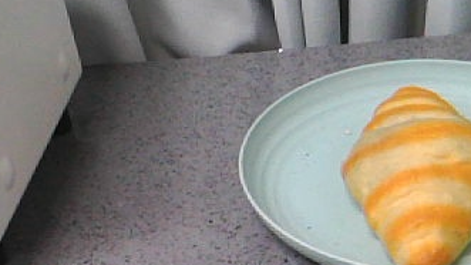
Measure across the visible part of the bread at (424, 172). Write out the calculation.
Actual size: about 7.2 cm
Endpoints: (377, 233), (466, 120)
Size in the image = sqrt((466 - 377)^2 + (233 - 120)^2) = 144 px
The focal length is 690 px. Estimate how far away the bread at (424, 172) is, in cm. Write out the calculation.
Distance = focal length * actual size / size in the image = 690 * 7.2 / 144 = 34.5 cm
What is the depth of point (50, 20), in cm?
45.2
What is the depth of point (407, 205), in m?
0.342
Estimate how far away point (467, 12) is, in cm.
53.6
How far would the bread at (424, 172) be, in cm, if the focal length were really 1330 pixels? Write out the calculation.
Distance = focal length * actual size / size in the image = 1330 * 7.2 / 144 = 66.5 cm
